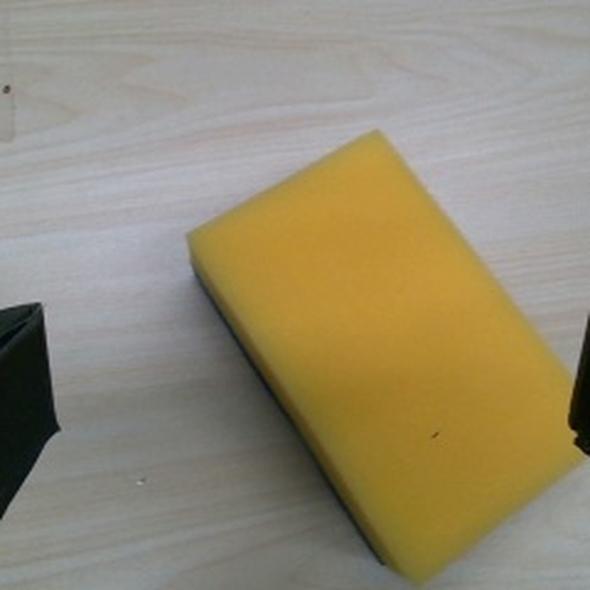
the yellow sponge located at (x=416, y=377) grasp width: 7.2cm
